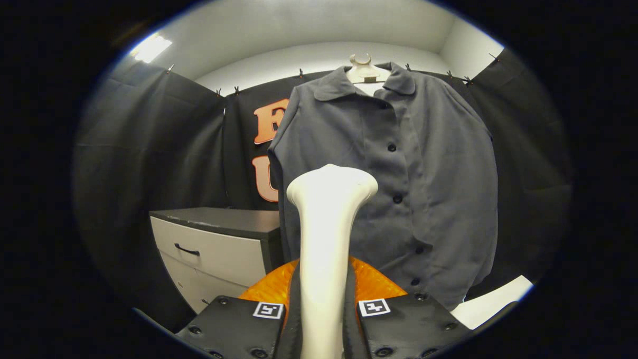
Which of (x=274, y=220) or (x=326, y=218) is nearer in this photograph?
(x=326, y=218)

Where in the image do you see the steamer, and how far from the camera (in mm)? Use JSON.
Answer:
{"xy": [325, 244], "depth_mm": 114}

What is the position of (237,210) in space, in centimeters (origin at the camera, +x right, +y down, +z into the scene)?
(-28.9, 12.2, 55.6)

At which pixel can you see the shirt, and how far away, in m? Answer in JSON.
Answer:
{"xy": [402, 186], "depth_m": 0.259}

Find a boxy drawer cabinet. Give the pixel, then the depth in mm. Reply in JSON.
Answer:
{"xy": [216, 249], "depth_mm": 315}

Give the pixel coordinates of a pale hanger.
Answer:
[367, 72]

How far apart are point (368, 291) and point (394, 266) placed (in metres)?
0.21

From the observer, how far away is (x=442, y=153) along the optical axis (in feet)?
0.82

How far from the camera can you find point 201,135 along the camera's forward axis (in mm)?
922

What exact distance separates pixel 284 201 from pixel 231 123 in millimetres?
1137

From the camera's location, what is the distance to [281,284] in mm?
89

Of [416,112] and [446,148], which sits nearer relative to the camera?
[446,148]

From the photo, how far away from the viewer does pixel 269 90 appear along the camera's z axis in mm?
1087

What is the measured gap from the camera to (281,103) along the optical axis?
104.4cm

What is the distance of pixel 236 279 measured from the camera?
1.008 feet

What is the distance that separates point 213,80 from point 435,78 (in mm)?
2761

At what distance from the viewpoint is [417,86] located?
0.29m

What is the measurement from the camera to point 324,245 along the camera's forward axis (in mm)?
114

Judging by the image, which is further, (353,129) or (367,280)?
(353,129)

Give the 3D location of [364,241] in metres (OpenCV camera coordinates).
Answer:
(0.075, 0.117, 0.261)

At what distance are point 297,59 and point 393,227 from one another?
2.22 metres
